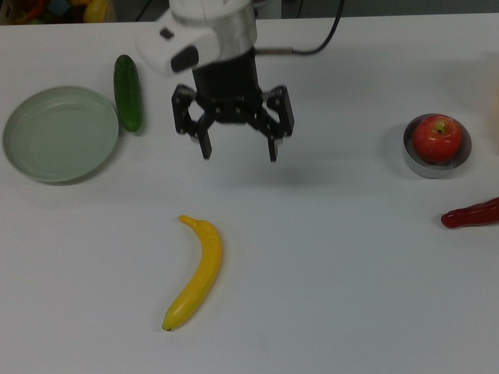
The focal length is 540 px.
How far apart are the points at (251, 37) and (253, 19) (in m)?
0.019
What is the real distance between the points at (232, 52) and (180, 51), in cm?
5.8
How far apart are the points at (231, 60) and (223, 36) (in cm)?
4.0
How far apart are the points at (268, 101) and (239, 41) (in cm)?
9.8
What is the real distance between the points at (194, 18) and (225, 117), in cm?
15.0
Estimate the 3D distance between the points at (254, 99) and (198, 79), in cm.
7.1
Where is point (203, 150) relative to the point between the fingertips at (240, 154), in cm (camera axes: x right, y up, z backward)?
-4.9, 0.5, 1.2
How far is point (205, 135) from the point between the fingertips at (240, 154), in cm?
5.3
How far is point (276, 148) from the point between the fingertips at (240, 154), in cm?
5.7
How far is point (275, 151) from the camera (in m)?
0.707
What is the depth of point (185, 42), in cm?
54.3
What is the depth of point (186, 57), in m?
0.553
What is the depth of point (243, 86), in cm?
61.4
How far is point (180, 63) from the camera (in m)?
0.554
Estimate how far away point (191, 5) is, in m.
0.534
